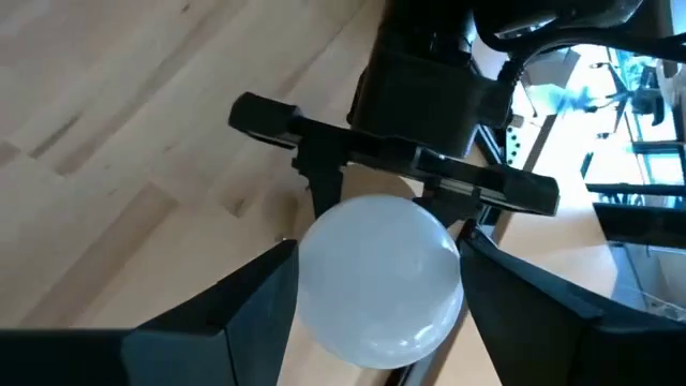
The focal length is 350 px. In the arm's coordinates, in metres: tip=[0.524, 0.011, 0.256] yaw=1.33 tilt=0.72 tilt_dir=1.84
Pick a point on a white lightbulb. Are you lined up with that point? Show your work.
White lightbulb: pixel (381, 280)
Where the gripper would land if it went straight down: (382, 253)
Error right in the image ~ -0.003 m
Error up in the image ~ -0.007 m
Image right, in the arm's axes = (cos(yaw), sin(yaw)) = (cos(1.33), sin(1.33)) = (0.238, 0.971)
Image up, in the arm's axes = (-sin(yaw), cos(yaw)) = (-0.971, 0.238)
Move = error right * image right + error up * image up = -0.003 * (0.238, 0.971) + (-0.007) * (-0.971, 0.238) = (0.006, -0.005) m
Goal = tip + move = (0.524, 0.011) + (0.006, -0.005) = (0.530, 0.006) m
Length of the move = sqrt(0.006**2 + (-0.005)**2) = 0.008 m
Lined up (within 0.02 m)? 0.008 < 0.02, so yes
